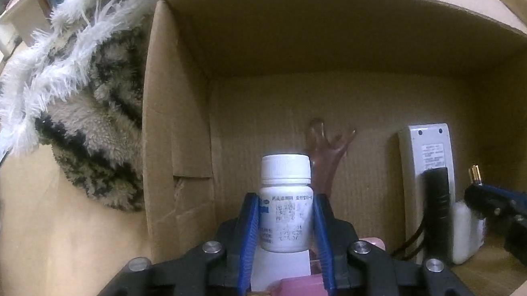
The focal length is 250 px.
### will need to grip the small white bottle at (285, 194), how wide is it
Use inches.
around 0.9 inches

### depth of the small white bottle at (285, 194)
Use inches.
around 4.3 inches

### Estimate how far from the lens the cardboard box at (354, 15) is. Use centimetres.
around 12.1 centimetres

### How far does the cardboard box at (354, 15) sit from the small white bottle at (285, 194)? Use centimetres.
around 10.1 centimetres

